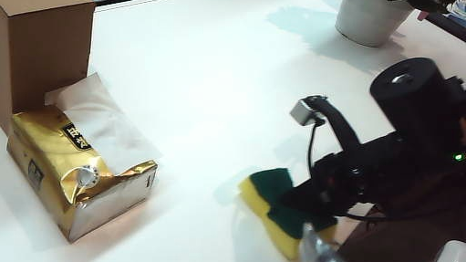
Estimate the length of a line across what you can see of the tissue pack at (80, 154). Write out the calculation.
Real size ≈ 13.9 cm
Edges: (48, 106), (120, 213)
Size in the image = √((120 − 48)² + (213 − 106)²) = 129 px
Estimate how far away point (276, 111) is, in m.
0.656
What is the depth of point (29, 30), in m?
0.396
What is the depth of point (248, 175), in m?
0.531
